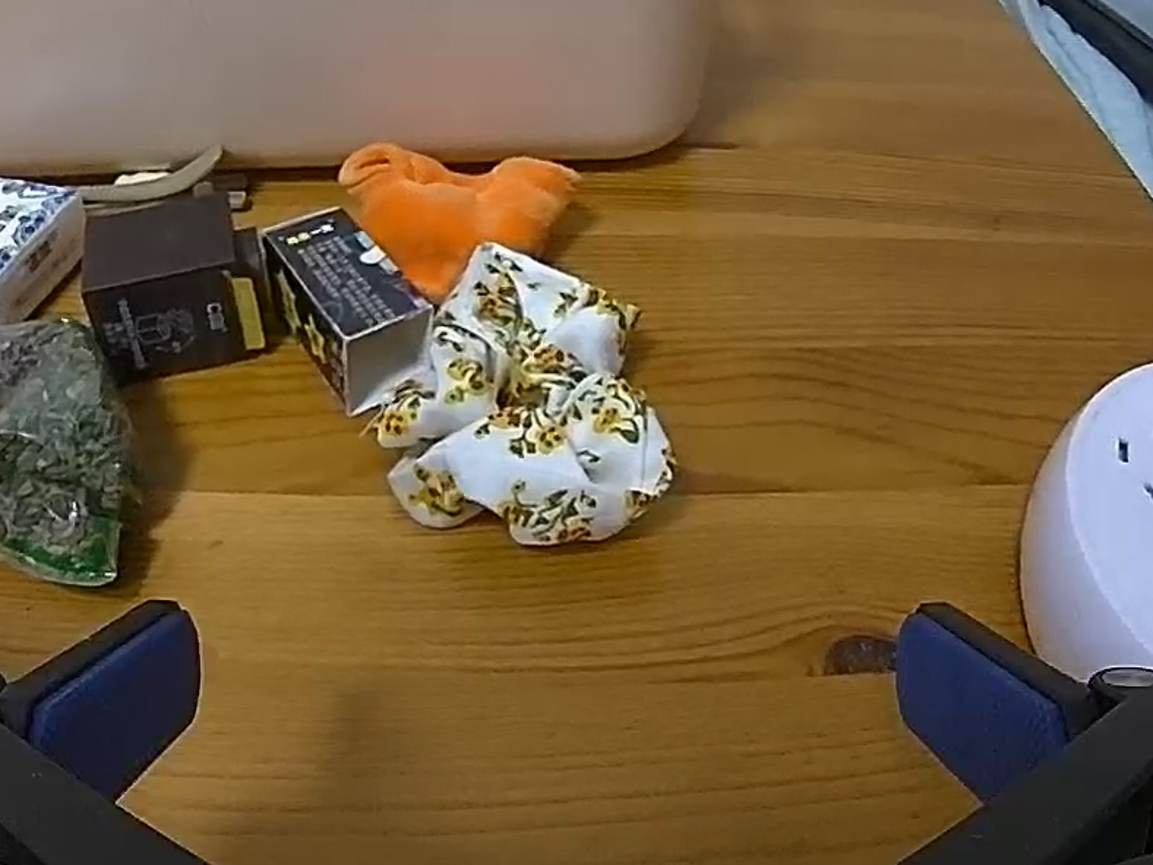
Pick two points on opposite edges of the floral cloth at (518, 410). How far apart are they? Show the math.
Physical size ≈ 6.0 cm
Endpoints: (424, 363), (669, 485)
Apparent size = √((669 - 424)² + (485 - 363)²) = 274 px
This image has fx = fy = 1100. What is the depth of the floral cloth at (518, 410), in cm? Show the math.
Depth = focal length · physical size / apparent size = 1100 · 6.0 / 274 = 24.1 cm
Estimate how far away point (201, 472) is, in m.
0.249
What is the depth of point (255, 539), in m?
0.234
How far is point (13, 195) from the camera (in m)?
0.294
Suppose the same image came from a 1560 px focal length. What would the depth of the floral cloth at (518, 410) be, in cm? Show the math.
Depth = focal length · physical size / apparent size = 1560 · 6.0 / 274 = 34.2 cm
